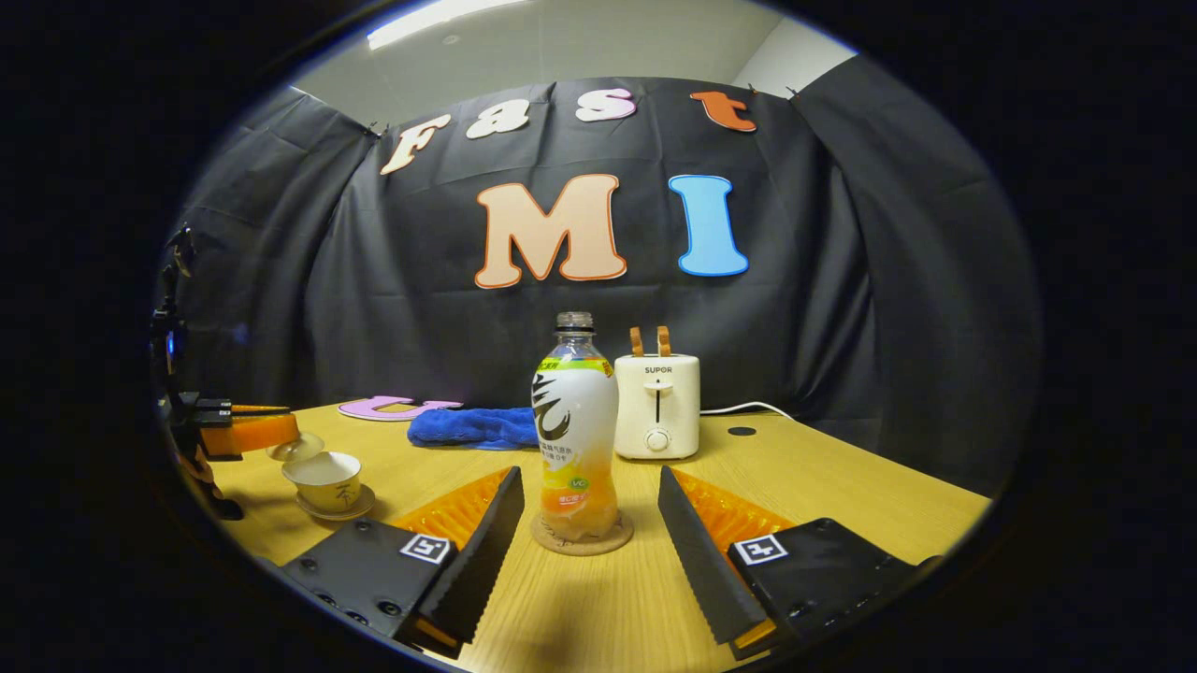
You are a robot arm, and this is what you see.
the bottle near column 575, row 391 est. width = 0.05 meters
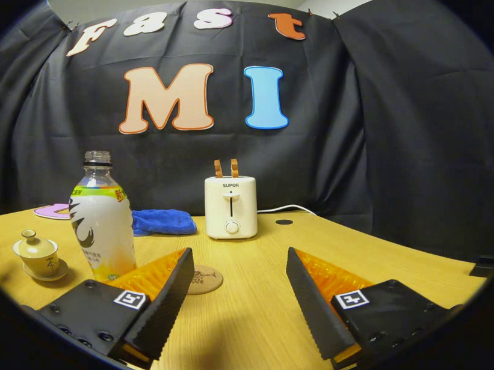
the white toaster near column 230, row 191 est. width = 0.12 meters
